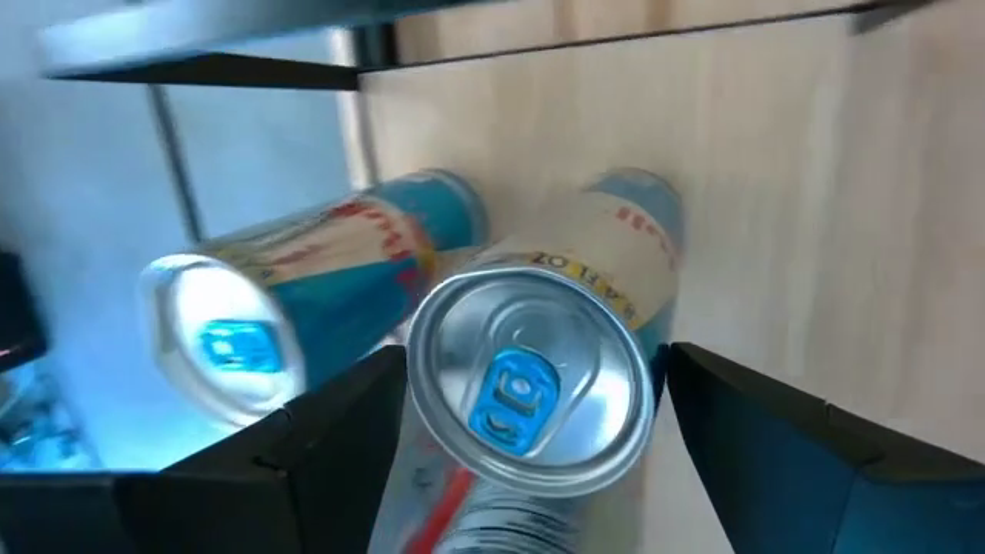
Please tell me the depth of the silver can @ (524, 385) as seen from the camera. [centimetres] 10.2
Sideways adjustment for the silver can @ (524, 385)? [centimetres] left by 0.4
